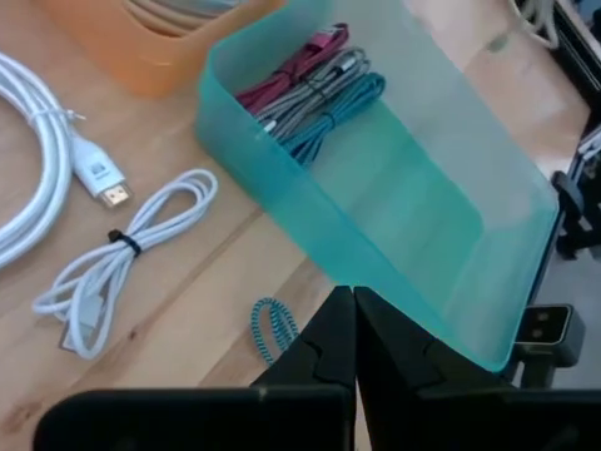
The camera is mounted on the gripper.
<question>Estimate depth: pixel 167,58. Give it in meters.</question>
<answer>0.221 m from the camera.</answer>
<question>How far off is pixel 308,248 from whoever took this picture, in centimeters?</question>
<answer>27.3 cm, roughly.</answer>
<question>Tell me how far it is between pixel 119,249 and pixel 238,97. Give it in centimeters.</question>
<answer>About 12.9 cm, straight-line.</answer>
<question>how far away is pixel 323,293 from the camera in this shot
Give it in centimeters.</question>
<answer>Its depth is about 27.6 cm.</answer>
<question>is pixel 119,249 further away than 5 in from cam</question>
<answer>Yes.</answer>
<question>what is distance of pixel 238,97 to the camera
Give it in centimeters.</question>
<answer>About 27.7 cm from the camera.</answer>
